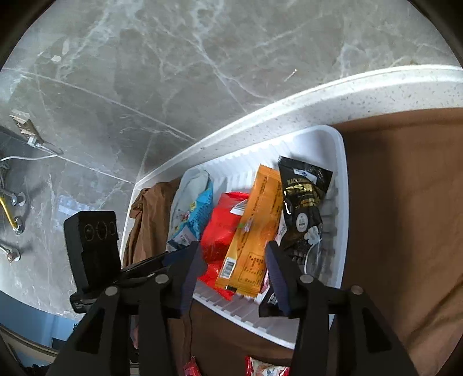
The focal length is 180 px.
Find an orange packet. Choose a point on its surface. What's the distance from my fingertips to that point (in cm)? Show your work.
Where the fingertips would meet: pixel (233, 248), depth ≈ 12.9 cm
Orange packet: pixel (255, 226), depth ≈ 16.3 cm
Ahead = object depth - fingertip depth = 16.3 - 12.9 = 3.4 cm
Right of the fingertips ≈ 2.0 cm
Down from the fingertips ≈ -1.2 cm
Total distance = √(ahead² + right² + down²) = √(3.4² + 2.0² + (-1.2)²) = 4.1 cm
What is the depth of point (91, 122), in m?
0.226
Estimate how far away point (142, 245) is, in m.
0.471
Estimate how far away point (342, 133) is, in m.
0.147
